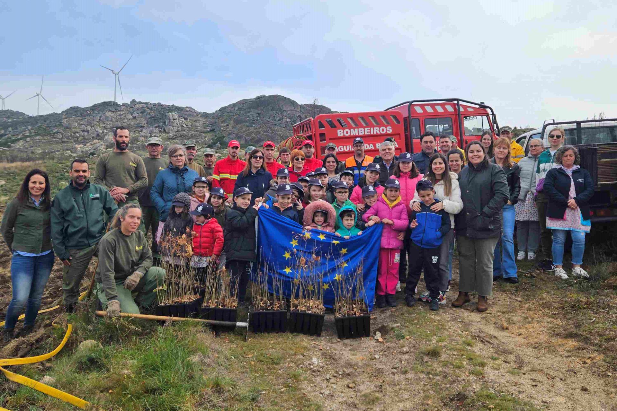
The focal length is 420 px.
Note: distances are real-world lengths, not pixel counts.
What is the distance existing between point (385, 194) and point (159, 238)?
3380 millimetres

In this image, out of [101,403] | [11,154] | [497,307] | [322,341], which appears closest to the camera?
[101,403]

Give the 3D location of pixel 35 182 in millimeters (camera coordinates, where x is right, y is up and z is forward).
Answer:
(-3549, 303, 5449)

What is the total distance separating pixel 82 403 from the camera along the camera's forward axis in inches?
143

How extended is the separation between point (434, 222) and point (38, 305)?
5.44 metres

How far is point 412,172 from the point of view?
20.6 feet

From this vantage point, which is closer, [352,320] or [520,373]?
[520,373]

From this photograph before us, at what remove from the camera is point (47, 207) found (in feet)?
18.5

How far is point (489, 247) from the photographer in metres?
5.73

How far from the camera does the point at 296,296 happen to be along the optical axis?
5.95 meters

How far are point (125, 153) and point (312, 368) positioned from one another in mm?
4518

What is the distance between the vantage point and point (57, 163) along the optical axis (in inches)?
1025

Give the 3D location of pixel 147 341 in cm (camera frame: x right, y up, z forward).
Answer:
(-178, -150, 464)

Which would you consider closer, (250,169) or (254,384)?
(254,384)

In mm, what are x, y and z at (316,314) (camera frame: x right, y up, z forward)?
(92, -1339, 5137)

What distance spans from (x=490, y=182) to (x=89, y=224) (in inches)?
214

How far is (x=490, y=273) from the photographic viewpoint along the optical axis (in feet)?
18.9

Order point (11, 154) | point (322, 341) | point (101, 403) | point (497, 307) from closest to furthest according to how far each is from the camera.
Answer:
point (101, 403), point (322, 341), point (497, 307), point (11, 154)

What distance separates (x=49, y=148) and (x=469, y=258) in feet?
188

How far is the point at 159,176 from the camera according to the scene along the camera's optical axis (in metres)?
6.63

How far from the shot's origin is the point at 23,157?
30.0 metres

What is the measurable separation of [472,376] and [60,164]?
2716 cm

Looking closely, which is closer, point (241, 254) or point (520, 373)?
point (520, 373)
